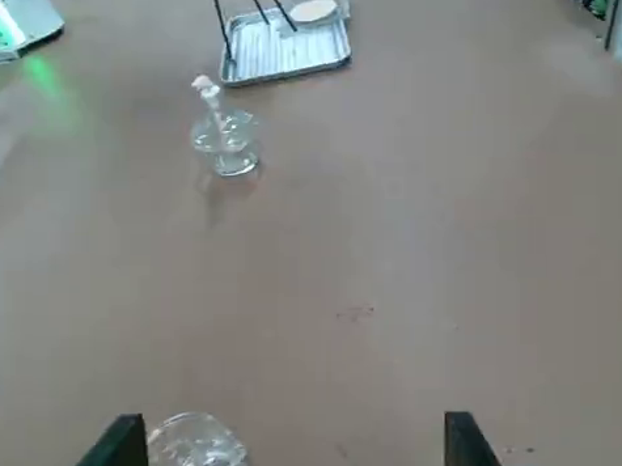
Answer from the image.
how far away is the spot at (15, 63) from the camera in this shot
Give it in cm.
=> 101.5 cm
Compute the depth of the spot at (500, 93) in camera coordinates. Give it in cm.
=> 61.8 cm
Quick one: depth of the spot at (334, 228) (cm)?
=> 50.1 cm
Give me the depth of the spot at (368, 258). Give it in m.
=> 0.464 m
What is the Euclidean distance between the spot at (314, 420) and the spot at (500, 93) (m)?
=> 0.463 m
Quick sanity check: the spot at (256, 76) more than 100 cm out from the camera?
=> no
